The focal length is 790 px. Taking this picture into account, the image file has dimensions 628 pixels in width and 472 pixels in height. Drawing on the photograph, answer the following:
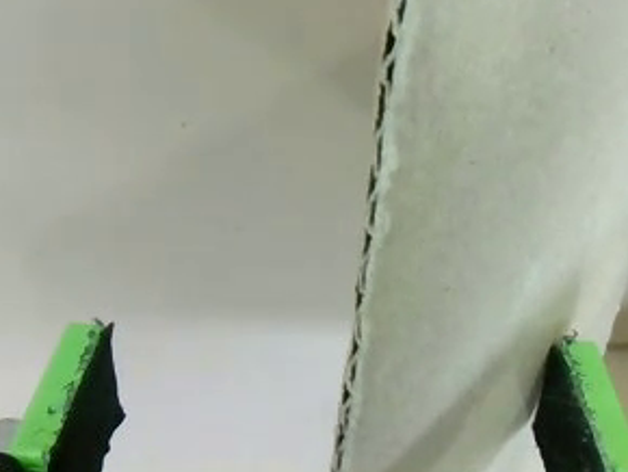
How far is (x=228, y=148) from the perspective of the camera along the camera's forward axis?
27.6 cm

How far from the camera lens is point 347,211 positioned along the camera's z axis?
11.55 inches

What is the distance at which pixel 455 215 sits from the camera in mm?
94

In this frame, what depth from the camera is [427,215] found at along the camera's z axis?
89 mm

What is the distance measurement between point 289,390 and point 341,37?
0.158 metres

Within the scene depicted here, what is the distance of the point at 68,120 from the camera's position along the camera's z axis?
0.872 feet

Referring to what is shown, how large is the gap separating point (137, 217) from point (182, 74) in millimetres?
59

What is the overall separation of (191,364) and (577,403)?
8.92 inches

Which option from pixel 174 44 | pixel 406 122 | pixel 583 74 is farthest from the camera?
pixel 174 44

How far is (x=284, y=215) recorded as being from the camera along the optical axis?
0.959 ft

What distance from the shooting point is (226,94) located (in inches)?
10.46

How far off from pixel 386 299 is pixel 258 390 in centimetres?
25.7

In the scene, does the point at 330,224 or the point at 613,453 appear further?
the point at 330,224

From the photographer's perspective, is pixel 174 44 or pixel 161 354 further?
pixel 161 354

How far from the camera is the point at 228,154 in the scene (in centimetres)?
27.8

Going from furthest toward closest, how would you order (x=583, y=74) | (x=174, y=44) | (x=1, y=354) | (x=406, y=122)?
(x=1, y=354), (x=174, y=44), (x=583, y=74), (x=406, y=122)

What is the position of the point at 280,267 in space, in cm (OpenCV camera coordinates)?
(-1.3, 1.2, 30.5)

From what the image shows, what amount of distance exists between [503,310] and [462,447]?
2.7 centimetres

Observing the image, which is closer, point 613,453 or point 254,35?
point 613,453

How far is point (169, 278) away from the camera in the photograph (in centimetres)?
30.4

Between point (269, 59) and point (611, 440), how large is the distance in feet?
0.607

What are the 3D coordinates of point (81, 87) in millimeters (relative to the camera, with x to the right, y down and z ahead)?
(-80, -51, 260)

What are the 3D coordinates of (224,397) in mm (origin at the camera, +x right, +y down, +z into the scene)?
(-39, 71, 338)
